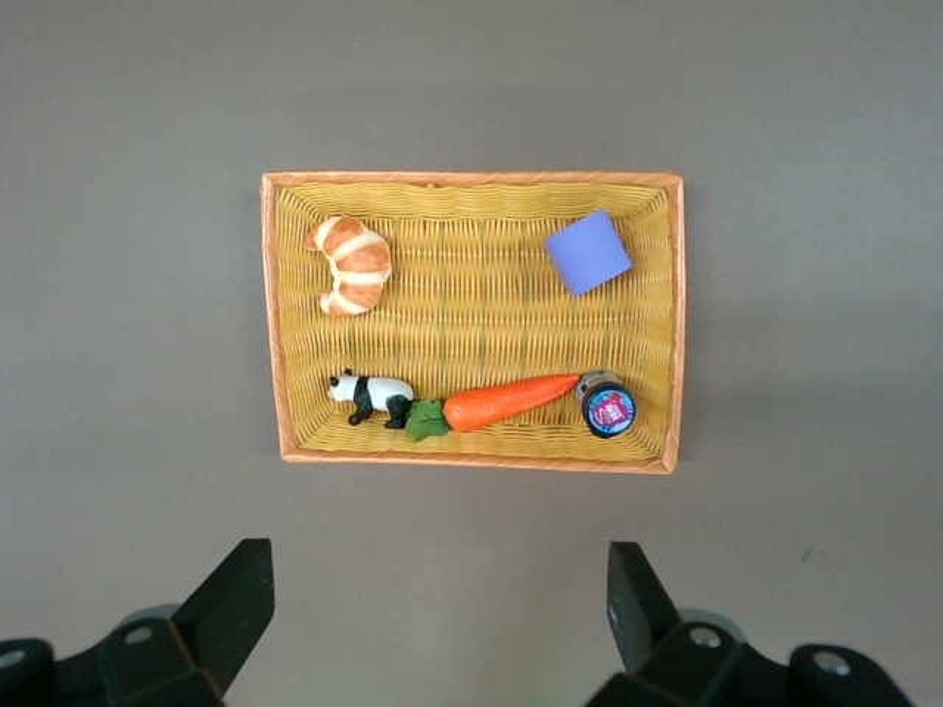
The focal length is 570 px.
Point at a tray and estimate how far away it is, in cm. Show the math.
Pixel: (669, 323)
Edge pixels: (268, 323), (684, 323)
Apparent size = 684 - 268 = 416 px
Physical size ~ 39.8 cm
Distance = focal length * physical size / apparent size = 570 * 39.8 / 416 = 54.5 cm
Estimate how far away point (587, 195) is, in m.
0.54
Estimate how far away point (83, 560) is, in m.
0.67
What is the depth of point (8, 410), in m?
0.65
